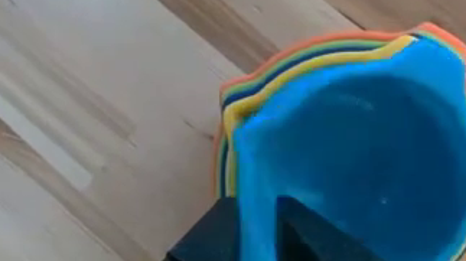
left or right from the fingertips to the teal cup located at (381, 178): Right.
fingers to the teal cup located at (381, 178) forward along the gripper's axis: 0.033 m.
